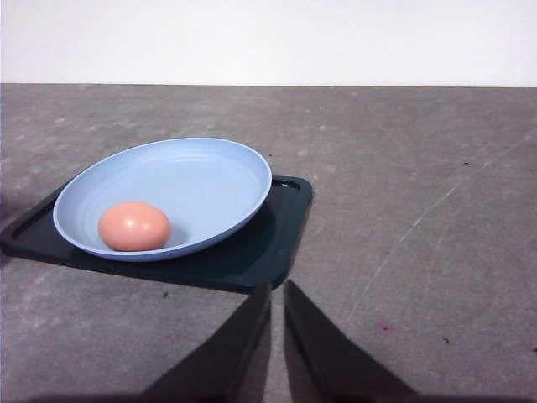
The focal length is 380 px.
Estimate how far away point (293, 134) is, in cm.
52.4
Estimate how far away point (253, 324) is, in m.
0.091
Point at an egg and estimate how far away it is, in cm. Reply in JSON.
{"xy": [131, 226], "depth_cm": 29.5}
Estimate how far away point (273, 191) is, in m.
0.392
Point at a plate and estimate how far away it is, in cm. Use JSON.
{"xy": [210, 184], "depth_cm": 40.0}
